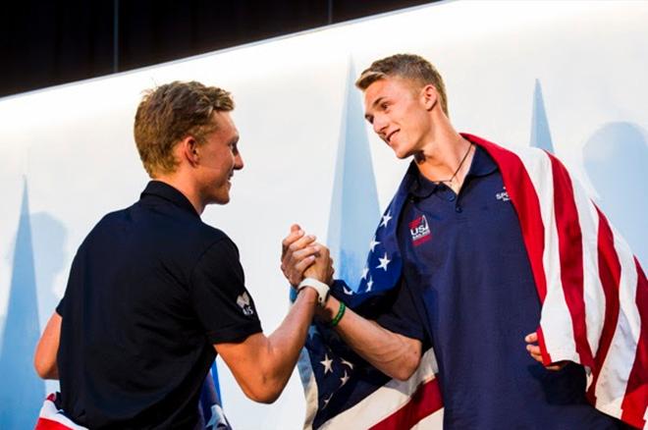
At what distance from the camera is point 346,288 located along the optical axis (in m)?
2.33

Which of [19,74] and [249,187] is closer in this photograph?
[249,187]

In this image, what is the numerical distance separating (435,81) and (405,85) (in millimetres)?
93

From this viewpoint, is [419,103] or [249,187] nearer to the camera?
[419,103]

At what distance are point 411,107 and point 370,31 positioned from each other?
1095 mm

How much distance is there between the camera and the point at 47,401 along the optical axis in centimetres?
193

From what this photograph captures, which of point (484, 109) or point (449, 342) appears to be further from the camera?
point (484, 109)

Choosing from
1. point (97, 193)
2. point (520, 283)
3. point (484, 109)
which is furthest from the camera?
point (97, 193)

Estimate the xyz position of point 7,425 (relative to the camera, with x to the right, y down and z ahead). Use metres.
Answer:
(-1.30, 0.86, 3.93)

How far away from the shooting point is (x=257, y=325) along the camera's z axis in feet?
5.90

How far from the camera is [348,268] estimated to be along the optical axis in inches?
131

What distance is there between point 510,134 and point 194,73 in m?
1.36

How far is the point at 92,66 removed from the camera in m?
4.09

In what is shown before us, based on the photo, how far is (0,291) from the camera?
4.06 meters

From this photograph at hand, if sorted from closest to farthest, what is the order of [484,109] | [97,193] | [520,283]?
[520,283], [484,109], [97,193]

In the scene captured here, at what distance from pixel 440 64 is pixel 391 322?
1.29m

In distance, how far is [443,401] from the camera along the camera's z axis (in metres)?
2.29

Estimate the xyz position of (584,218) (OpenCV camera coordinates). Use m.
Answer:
(0.60, 0.01, 2.18)

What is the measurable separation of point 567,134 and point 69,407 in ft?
6.13

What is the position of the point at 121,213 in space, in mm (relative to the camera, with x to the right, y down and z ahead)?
(-405, -3, 1912)

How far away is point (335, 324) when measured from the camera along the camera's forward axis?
220cm

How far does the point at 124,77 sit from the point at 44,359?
7.20 feet

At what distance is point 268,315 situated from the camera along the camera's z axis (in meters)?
3.46
